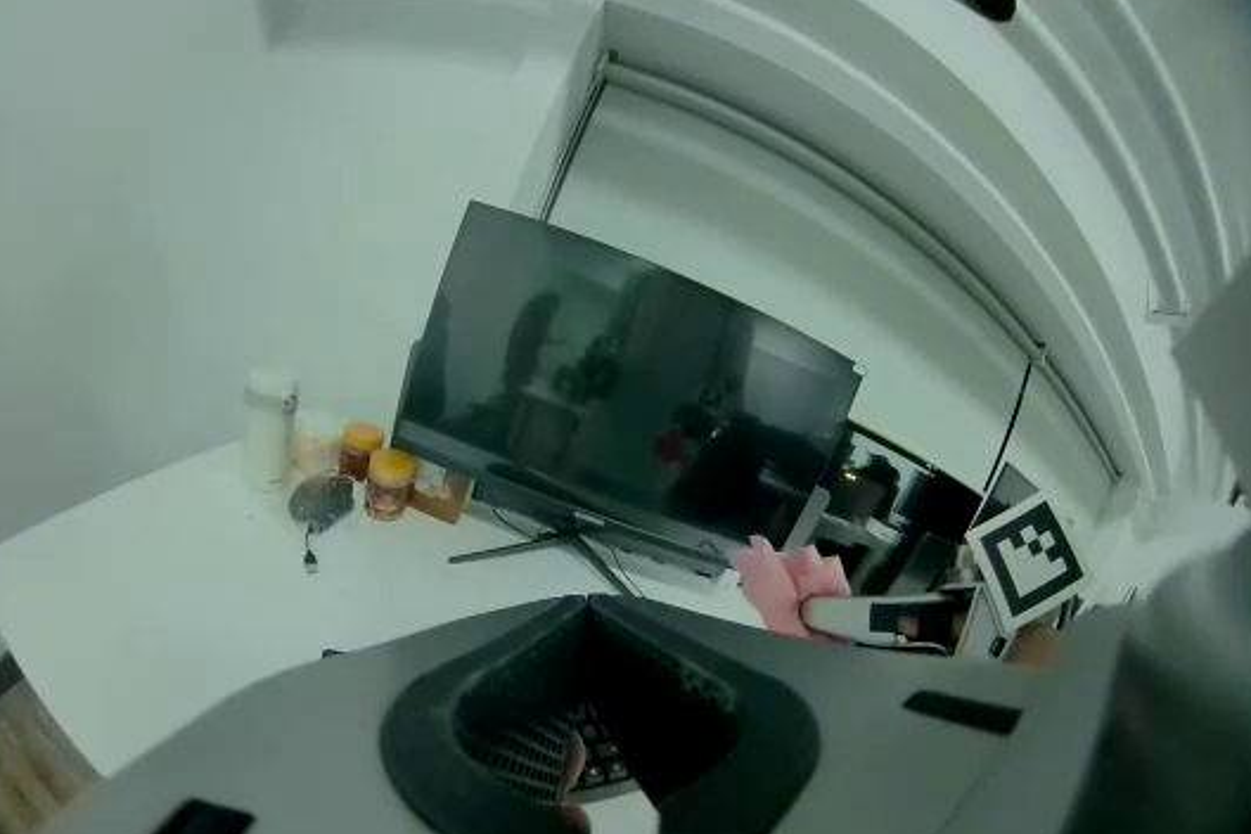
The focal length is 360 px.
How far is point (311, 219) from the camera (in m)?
0.581
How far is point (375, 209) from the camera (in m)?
0.584
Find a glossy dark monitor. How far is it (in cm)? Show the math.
Position in the image: (621, 406)
Opposite edges: (586, 512), (676, 273)
Span in pixels = √((676 - 586)² + (512 - 273)²) = 255 px
True span ≈ 34.9 cm
Distance = focal length · true span / span in pixels = 360 · 34.9 / 255 = 49.3 cm
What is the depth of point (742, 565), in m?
0.278
